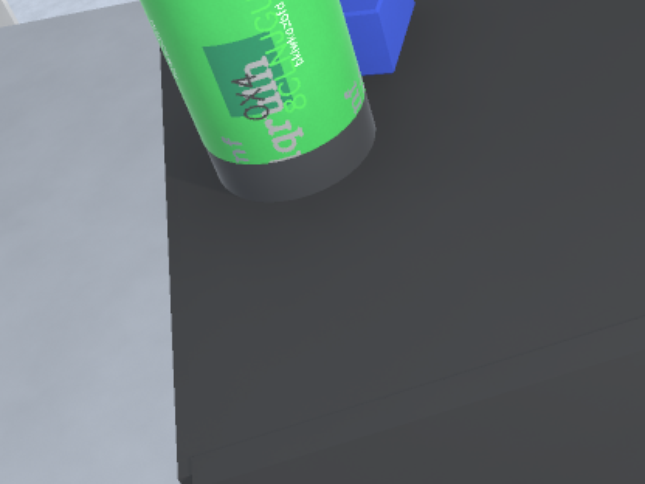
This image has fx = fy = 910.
What's the camera's distance to point (x=352, y=258) in centimetres?

From the viewpoint of this photo, point (x=352, y=258) is 24.3 cm away.

Guess how far point (x=241, y=335) is from the lens. Report lengths in centimetres.

The depth at point (x=241, y=335) is 23.4 cm.

Where along the depth axis is point (x=354, y=436), counting from the camera in centimetres?

Looking through the camera, point (x=354, y=436) is about 20.3 cm away.

Between point (x=284, y=442) and point (x=354, y=436), what's the distance in centimetres?

Between point (x=284, y=442) and point (x=354, y=436), the distance is 1.6 cm.

